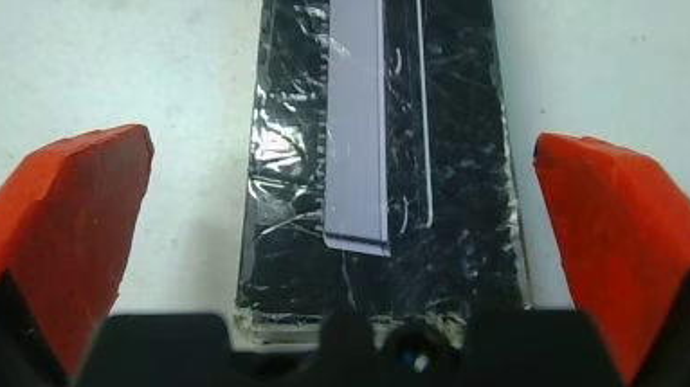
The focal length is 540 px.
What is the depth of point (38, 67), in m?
0.154
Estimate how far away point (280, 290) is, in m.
0.102
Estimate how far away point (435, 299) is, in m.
0.100
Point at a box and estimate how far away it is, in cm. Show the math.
Location: (382, 188)
Opposite edges: (253, 118), (502, 103)
Size in the image = sqrt((502 - 253)**2 + (118 - 103)**2) = 249 px
True size ~ 5.3 cm
Distance = focal length * true size / size in the image = 540 * 5.3 / 249 = 11.5 cm
